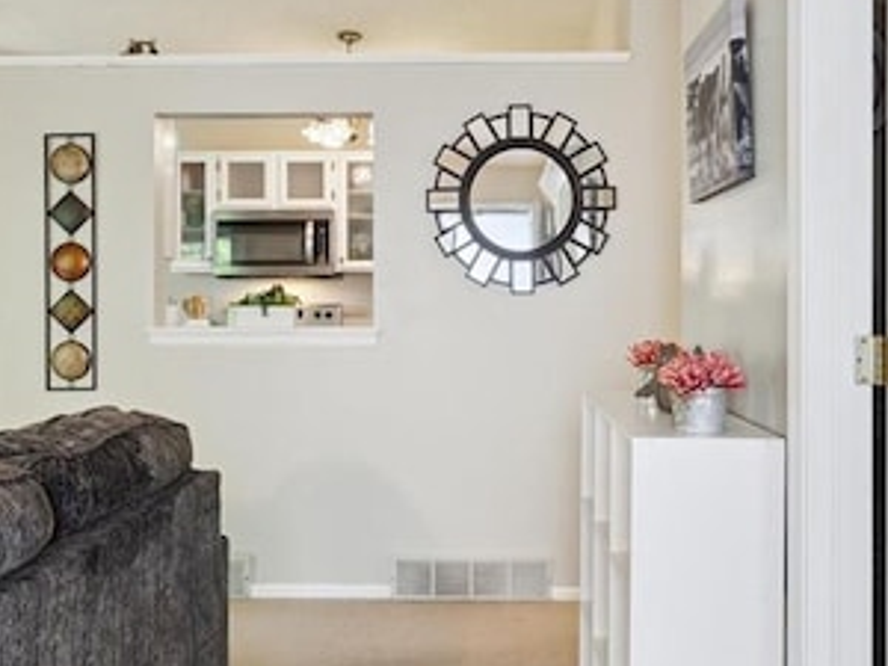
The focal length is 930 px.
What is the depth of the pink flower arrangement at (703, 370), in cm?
188.8
